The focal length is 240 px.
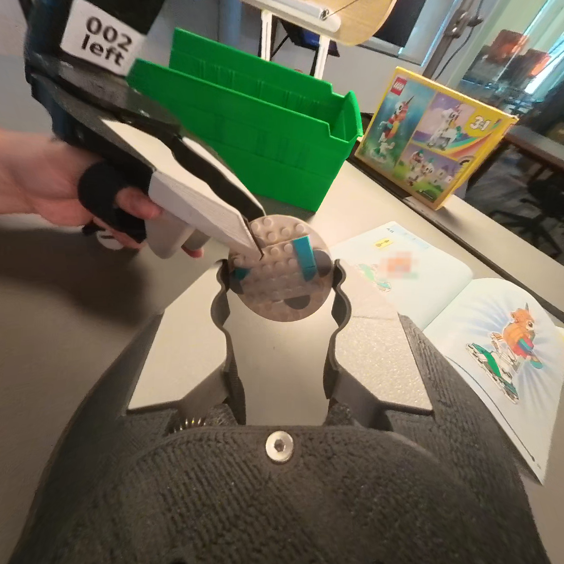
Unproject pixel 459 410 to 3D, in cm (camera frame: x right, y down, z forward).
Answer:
(4.5, 3.3, 6.0)

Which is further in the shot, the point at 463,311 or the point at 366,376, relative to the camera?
the point at 463,311

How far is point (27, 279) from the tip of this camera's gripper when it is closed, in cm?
18.1

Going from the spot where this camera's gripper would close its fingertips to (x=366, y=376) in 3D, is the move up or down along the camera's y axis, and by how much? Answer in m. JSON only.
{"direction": "down", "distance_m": 0.041}

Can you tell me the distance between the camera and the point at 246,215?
144 millimetres

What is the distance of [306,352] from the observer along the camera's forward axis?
184mm

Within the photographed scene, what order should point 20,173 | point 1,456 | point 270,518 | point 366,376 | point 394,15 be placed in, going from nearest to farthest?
point 270,518
point 366,376
point 1,456
point 20,173
point 394,15

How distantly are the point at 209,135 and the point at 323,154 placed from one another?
0.407 feet

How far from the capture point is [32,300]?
0.160 meters

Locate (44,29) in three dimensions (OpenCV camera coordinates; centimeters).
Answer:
(-12.7, -13.5, 12.7)

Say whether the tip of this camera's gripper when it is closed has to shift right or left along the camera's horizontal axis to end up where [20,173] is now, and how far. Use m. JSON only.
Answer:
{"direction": "left", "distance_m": 0.159}

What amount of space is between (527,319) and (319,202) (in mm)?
250

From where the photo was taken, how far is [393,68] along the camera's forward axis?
11.213ft

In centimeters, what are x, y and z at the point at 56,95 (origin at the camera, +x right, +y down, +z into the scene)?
(-10.4, -8.6, 10.9)

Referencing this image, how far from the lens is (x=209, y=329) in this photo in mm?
85

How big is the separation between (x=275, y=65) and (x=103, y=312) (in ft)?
1.337

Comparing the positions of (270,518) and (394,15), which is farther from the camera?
(394,15)

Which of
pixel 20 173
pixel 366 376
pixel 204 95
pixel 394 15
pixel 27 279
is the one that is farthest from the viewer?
pixel 394 15

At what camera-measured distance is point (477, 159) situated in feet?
1.143

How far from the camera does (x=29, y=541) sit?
4.1 centimetres

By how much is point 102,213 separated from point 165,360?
0.109 m

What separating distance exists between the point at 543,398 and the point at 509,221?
279.8 centimetres

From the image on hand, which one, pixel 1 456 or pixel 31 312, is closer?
pixel 1 456

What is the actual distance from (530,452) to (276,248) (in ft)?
0.766

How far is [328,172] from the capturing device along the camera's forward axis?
26.6 cm

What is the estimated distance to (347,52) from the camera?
280.2 cm

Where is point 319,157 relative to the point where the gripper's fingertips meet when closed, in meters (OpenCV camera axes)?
(0.040, -0.121, 0.101)
